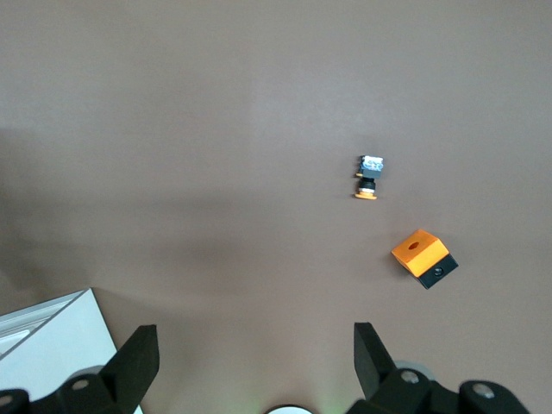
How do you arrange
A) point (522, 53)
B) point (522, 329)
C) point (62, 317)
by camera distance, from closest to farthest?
point (62, 317)
point (522, 53)
point (522, 329)

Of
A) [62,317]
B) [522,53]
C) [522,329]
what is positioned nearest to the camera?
[62,317]

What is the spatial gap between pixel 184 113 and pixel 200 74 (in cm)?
7.3

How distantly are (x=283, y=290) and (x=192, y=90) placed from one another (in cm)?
40.6

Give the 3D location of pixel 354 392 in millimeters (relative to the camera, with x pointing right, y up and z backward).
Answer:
(162, -393, -705)

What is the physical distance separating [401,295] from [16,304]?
755mm

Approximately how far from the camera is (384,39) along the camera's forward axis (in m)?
0.57

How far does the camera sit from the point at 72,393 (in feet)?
0.32

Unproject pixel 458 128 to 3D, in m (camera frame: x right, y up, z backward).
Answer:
(0.331, 0.146, -0.608)

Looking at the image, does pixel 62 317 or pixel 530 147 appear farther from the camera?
pixel 530 147

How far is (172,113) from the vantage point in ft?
1.93

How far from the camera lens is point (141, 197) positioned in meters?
0.61

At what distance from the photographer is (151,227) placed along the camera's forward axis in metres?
0.62

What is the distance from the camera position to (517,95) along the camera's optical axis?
1.966 feet

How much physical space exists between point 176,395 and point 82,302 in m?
0.28

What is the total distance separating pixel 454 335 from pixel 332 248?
324 mm

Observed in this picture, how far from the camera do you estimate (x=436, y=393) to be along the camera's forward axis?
102 mm

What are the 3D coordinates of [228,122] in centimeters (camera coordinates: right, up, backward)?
(-8.7, 15.4, -59.4)

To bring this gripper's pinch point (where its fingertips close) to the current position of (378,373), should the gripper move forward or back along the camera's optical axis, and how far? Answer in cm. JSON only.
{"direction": "back", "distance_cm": 5.0}

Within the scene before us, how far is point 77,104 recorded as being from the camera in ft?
1.90

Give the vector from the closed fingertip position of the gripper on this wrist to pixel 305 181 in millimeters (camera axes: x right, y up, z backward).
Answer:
(62, 109, -454)

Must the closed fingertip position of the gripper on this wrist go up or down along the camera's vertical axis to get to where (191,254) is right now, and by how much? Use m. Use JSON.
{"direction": "down", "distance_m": 0.029}

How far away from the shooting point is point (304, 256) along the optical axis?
64.5cm

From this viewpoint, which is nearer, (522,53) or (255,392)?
(522,53)

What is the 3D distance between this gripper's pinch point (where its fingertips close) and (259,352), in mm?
567

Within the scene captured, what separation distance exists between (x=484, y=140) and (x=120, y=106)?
662 mm
